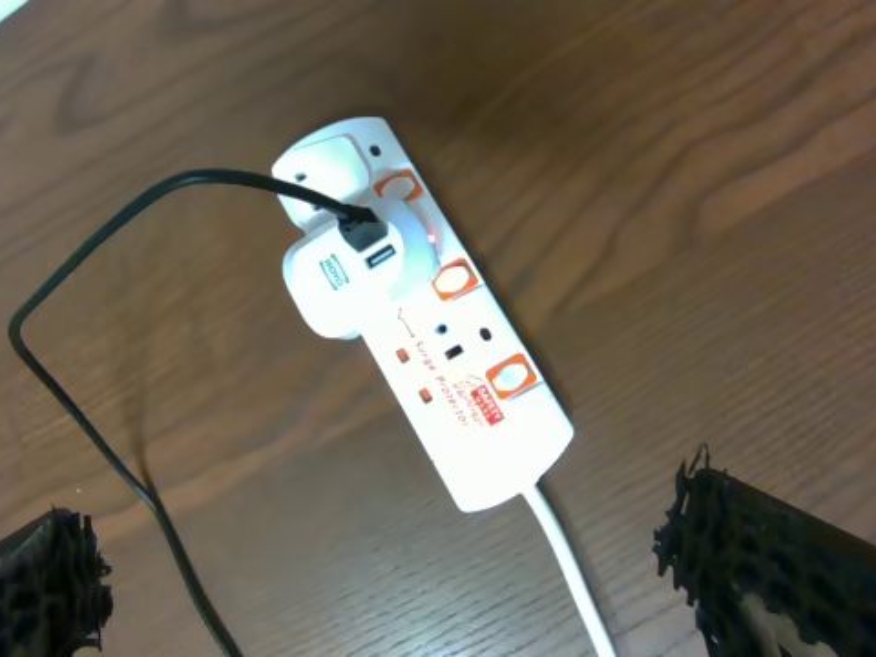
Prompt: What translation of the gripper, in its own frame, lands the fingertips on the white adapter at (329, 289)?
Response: Left by 0.7 inches, down by 1.0 inches, forward by 7.1 inches.

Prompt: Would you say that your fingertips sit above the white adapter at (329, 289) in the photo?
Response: No.

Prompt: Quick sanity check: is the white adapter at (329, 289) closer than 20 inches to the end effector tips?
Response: Yes.

